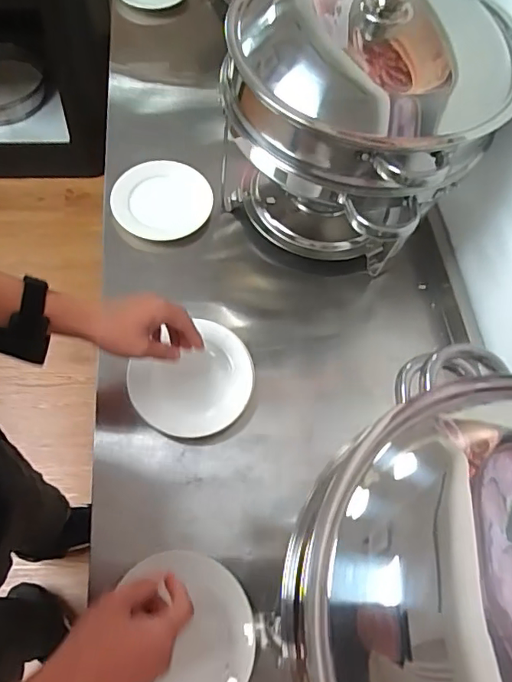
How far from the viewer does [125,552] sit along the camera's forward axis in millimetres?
573

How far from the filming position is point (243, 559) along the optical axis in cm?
58.0

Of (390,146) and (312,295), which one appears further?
(312,295)

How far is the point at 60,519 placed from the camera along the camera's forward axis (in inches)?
36.70

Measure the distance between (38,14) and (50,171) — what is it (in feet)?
1.956

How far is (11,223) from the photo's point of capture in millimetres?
1777

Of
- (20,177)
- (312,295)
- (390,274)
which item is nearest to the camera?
(390,274)

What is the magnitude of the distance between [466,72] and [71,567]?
1.328m

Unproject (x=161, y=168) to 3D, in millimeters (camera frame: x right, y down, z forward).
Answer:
(-157, -285, 820)

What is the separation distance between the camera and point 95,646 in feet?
1.350

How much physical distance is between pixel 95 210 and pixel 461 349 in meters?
1.664

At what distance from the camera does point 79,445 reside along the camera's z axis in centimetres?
144.7

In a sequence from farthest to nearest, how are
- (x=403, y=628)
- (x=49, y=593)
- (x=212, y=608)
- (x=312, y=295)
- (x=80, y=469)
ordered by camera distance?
1. (x=80, y=469)
2. (x=49, y=593)
3. (x=312, y=295)
4. (x=212, y=608)
5. (x=403, y=628)

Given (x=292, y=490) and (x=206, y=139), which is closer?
(x=292, y=490)

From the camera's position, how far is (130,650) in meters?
0.418

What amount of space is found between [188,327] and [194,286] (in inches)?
16.42

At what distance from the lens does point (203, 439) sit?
0.636 metres

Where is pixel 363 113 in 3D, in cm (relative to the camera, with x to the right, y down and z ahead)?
(11.6, -25.0, 56.2)

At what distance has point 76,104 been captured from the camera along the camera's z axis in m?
1.627

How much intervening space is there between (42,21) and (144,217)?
3.205ft

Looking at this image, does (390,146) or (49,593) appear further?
(49,593)

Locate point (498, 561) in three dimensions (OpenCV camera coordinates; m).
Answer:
(0.244, 0.222, 0.575)

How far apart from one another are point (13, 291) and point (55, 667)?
0.315 m
